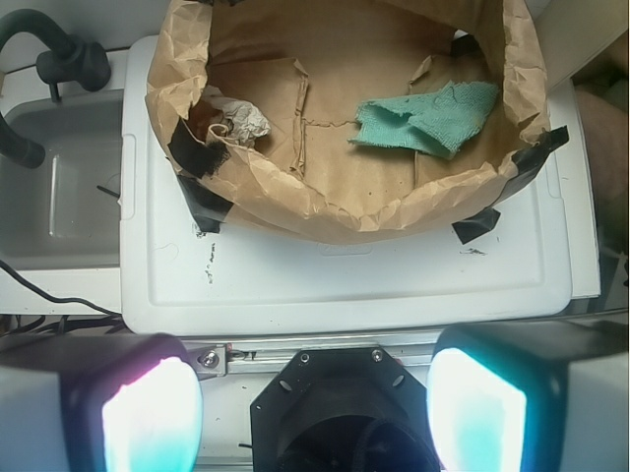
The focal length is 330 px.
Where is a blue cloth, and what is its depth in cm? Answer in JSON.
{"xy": [429, 123], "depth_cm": 26.3}
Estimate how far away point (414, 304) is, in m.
0.280
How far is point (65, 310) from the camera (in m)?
0.298
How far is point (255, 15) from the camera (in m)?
0.263
